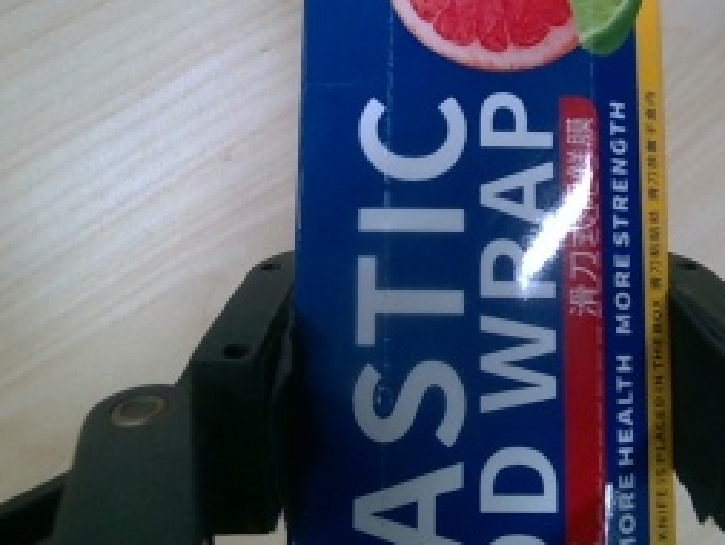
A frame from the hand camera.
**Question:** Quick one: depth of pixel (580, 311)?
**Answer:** 0.084 metres

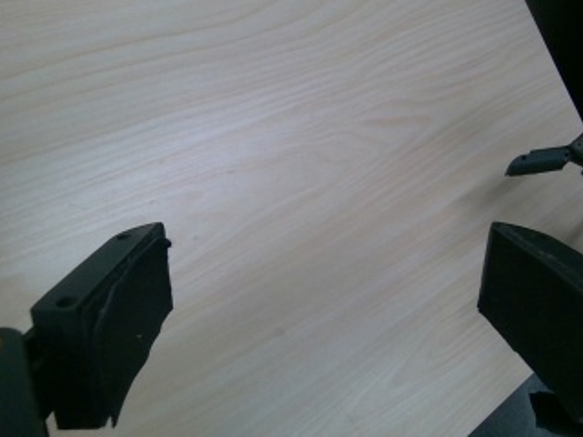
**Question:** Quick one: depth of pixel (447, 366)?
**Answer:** 0.314 metres

